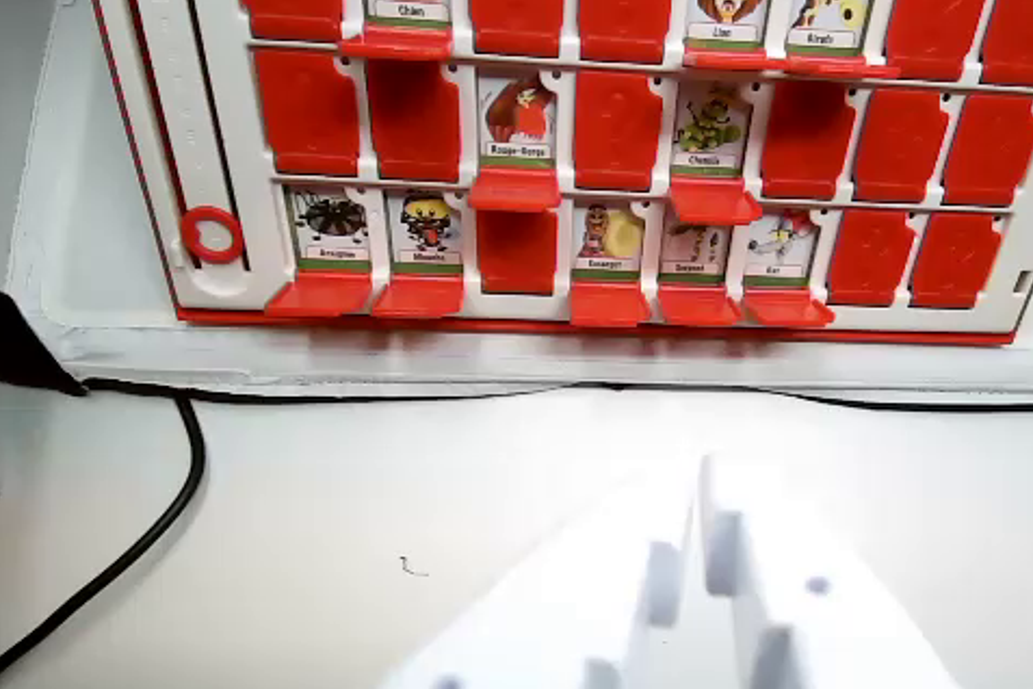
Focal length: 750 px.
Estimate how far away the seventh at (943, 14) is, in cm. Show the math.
Actual size: about 2.7 cm
Edges: (894, 4), (977, 21)
Apparent size = sqrt((977 - 894)^2 + (21 - 4)^2) = 85 px
Distance = focal length * actual size / apparent size = 750 * 2.7 / 85 = 23.8 cm
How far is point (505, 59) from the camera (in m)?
0.23
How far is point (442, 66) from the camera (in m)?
0.23
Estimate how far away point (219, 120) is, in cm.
23.0
